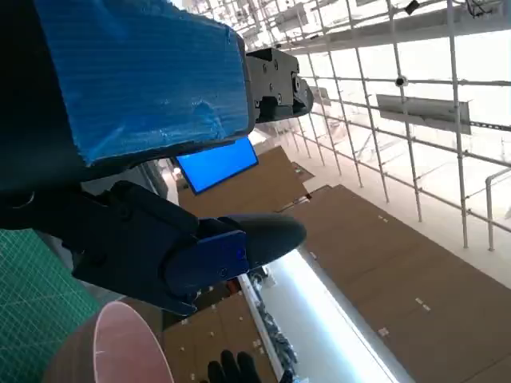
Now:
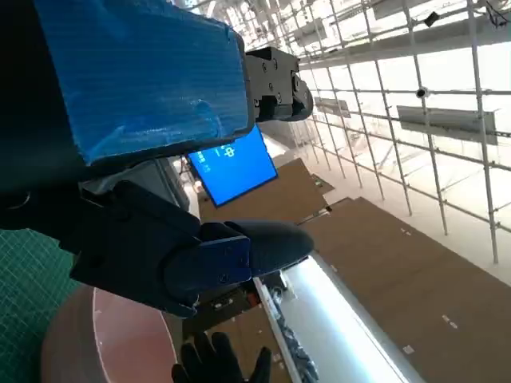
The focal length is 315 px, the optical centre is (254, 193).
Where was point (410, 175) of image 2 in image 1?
[388, 164]
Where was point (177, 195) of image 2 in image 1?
[155, 182]
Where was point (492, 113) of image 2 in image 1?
[466, 103]
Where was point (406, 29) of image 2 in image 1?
[387, 17]
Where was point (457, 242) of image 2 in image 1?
[431, 228]
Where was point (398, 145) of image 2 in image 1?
[377, 133]
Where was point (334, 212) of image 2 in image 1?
[313, 200]
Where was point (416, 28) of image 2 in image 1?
[396, 16]
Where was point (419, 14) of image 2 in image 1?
[400, 2]
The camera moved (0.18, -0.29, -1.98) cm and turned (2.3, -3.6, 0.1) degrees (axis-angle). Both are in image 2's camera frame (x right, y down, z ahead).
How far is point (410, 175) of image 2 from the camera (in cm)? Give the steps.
Match in image 1: (388, 164)
Lens distortion: small
Without the rotation = (388, 164) rotated by (-2.3, 3.6, -0.1) degrees = (412, 176)
Parallax in x = 412 - 410 = 2 px, too small to triangulate
Estimated depth ~ 368.8 cm
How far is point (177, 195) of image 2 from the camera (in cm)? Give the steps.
Match in image 1: (155, 182)
Lens distortion: small
Without the rotation = (155, 182) rotated by (-2.3, 3.6, -0.1) degrees = (176, 195)
Parallax in x = 176 - 177 = -1 px, too small to triangulate
Estimated depth ~ 140.1 cm
